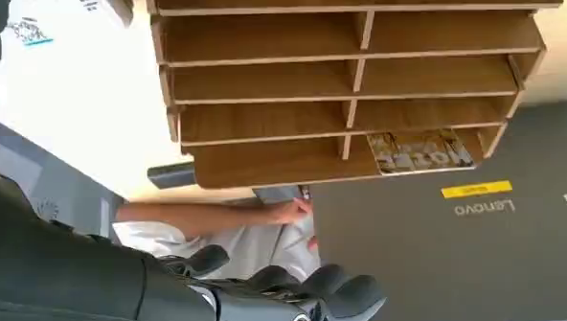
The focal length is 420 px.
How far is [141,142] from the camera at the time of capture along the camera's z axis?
49.3 centimetres

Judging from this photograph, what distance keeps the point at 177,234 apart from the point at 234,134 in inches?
19.07

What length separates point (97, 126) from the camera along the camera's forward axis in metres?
0.439

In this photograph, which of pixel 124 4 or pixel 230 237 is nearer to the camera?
pixel 124 4

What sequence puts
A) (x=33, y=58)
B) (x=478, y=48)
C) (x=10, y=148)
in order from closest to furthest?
(x=478, y=48)
(x=33, y=58)
(x=10, y=148)

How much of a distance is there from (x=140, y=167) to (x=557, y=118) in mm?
531

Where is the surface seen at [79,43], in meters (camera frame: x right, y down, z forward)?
(-0.147, -0.084, 0.296)

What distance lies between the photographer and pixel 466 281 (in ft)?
1.302

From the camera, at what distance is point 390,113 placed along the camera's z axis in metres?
0.255

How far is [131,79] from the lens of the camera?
0.366 m

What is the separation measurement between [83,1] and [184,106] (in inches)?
3.62

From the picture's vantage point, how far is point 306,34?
0.704ft

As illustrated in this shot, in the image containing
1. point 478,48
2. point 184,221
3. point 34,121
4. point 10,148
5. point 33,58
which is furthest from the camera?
point 10,148

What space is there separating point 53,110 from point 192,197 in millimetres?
339

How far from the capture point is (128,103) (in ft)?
1.327

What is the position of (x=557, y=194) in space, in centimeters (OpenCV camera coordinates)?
(29.0, 3.6, 43.9)

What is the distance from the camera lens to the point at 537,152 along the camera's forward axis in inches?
18.60

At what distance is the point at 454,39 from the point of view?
0.220 m

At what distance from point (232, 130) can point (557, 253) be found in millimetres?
352

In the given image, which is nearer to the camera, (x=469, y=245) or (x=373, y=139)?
(x=373, y=139)

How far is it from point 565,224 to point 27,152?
222.1cm

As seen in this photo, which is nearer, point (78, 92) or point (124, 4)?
point (124, 4)

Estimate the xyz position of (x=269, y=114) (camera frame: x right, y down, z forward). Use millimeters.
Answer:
(-9, -28, 252)
